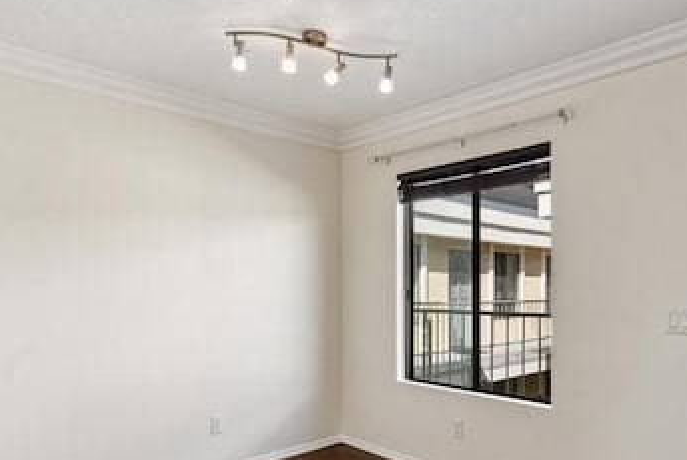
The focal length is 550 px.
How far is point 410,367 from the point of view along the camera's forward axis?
3.97m

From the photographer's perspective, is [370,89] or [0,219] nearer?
[0,219]

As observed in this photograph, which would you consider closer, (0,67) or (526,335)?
(0,67)

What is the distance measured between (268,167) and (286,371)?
1.48 m

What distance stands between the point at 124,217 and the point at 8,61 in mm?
943

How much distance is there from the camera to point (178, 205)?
11.6ft

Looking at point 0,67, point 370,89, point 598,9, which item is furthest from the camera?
point 370,89

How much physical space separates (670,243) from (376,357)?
7.13 ft

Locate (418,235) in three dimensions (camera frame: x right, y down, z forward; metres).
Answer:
(0.57, 0.05, 4.11)

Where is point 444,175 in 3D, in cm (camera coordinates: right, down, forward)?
(68, -35, 370)

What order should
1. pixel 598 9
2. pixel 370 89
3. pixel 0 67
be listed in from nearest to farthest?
pixel 598 9
pixel 0 67
pixel 370 89

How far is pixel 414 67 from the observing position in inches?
124

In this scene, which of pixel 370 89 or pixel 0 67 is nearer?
pixel 0 67

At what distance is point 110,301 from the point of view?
126 inches

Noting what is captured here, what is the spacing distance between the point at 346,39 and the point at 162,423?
2449 mm

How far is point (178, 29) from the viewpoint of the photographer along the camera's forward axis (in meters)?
2.73

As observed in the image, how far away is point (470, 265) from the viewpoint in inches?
147

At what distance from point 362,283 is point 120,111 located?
2012 millimetres

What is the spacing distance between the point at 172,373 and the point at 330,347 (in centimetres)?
131

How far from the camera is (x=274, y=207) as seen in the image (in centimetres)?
403

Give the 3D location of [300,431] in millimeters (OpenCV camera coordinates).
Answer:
(-318, 1519, 4026)

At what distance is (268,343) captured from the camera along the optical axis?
12.8 feet

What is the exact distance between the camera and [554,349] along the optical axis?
2971 millimetres
